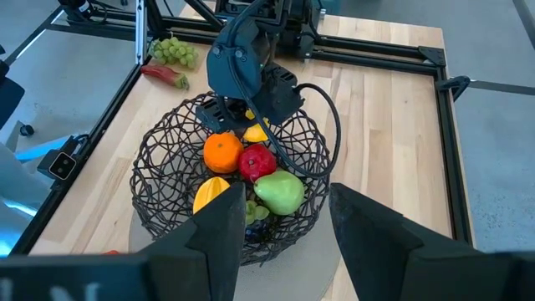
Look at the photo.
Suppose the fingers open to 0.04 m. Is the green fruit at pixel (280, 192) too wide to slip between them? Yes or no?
yes
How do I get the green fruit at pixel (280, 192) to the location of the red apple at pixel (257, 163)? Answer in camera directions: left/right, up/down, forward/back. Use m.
0.038 m to the left, 0.044 m up, 0.046 m forward
